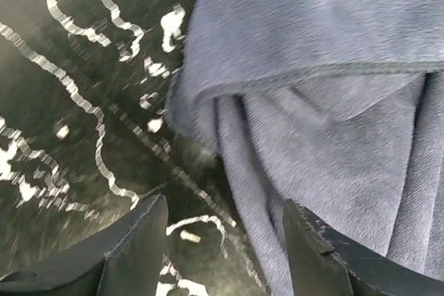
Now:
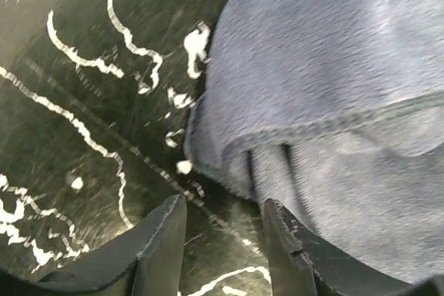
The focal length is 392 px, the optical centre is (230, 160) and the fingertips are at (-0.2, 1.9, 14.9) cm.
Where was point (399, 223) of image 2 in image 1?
[336, 183]
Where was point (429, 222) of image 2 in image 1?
[358, 183]
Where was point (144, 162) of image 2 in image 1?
[120, 119]
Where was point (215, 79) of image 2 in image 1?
[191, 47]
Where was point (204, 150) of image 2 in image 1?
[180, 109]
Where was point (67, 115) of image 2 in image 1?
[59, 74]
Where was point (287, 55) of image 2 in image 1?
[246, 25]
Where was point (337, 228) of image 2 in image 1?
[290, 181]
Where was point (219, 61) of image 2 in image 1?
[195, 32]
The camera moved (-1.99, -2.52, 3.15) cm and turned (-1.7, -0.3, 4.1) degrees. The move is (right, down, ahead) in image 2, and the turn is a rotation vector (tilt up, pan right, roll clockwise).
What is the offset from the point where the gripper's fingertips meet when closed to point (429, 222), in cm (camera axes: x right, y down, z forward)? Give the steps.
Match in image 1: (358, 183)
Lens distortion: small
With the camera's turn undone = (358, 183) rotated by (1.7, 0.3, -4.1) degrees = (361, 162)
Disparity in x = 361 - 429 = -68 px
Pixels from centre = 361 - 230 = 131 px
Depth = (focal length * move right - pixels from centre * move ahead) / disparity = (392 * (-1.99) - 131 * 3.15) / (-68) = (-780.08 - 412.65) / (-68) = -1192.73 / (-68) = 17.5 cm
Right of the camera = (x - centre x) * depth / focal length = (429 - 230) * 17.5 / 392 = 8.9 cm
Down from the camera = (y - centre y) * depth / focal length = (222 - 160) * 17.5 / 392 = 2.8 cm
From the fingertips = (right, down, depth) - fingertips = (8.9, 2.8, 17.5) - (-0.2, 1.9, 14.9) = (9.1, 0.9, 2.6) cm
Between the fingers? no
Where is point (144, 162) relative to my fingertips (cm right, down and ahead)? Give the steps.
Match in image 1: (120, 119)
Lens distortion: small
With the camera's turn undone = (120, 119) rotated by (1.7, 0.3, -4.1) degrees = (119, 115)
Disparity in y = 115 - 162 = -47 px
Pixels from centre = 115 - 160 = -45 px
Depth = (focal length * move down - pixels from centre * move ahead) / disparity = (392 * (-2.52) - (-45) * 3.15) / (-47) = (-987.84 - (-141.75)) / (-47) = -846.09 / (-47) = 18.0 cm
Right of the camera = (x - centre x) * depth / focal length = (144 - 230) * 18.0 / 392 = -3.9 cm
Down from the camera = (y - centre y) * depth / focal length = (162 - 160) * 18.0 / 392 = 0.1 cm
From the fingertips = (right, down, depth) - fingertips = (-3.9, 0.1, 18.0) - (-0.2, 1.9, 14.9) = (-3.7, -1.8, 3.1) cm
Between the fingers? no
